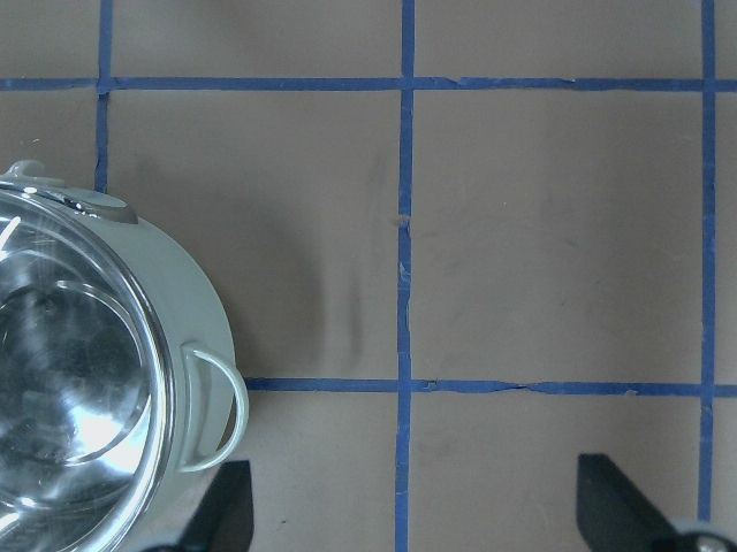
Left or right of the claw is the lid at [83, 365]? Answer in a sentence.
From the hand's current position, the lid at [83, 365] is to the left.
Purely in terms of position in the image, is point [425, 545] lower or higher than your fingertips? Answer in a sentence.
Point [425, 545] is lower in the image.
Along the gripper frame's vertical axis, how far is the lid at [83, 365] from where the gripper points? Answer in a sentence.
The up/down move of the end effector in its own frame that lines it up with the lid at [83, 365] is 3.1 centimetres down.
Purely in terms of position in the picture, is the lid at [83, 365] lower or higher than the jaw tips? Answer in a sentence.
The lid at [83, 365] is higher in the picture.
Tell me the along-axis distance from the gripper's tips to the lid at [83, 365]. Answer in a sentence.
Along the tool axis, the lid at [83, 365] sits beyond the tool tip by 22.1 centimetres.
